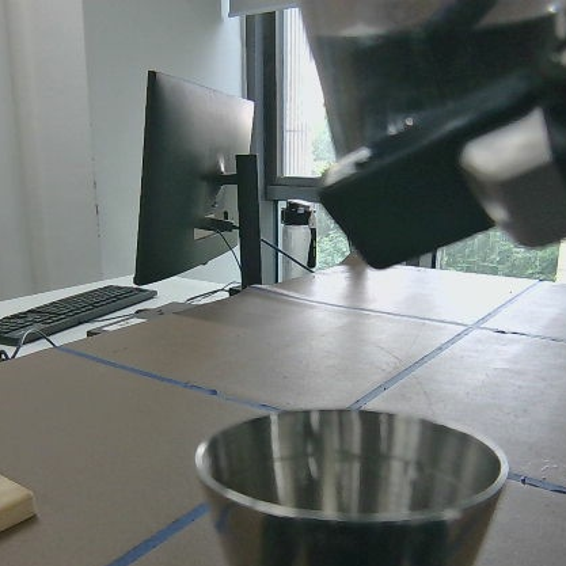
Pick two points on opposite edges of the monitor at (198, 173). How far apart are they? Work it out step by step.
Real size ≈ 31.1 cm
Edge pixels: (197, 264), (199, 85)
Size in pixels = √((199 - 197)² + (264 - 85)²) = 179 px
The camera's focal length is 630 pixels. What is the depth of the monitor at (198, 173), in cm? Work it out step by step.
Depth = focal length · real size / size in pixels = 630 · 31.1 / 179 = 109.5 cm
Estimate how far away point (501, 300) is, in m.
1.050
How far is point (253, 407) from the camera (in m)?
0.608
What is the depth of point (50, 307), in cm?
134.6
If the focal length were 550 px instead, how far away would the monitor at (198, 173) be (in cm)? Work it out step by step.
Depth = focal length · real size / size in pixels = 550 · 31.1 / 179 = 95.6 cm
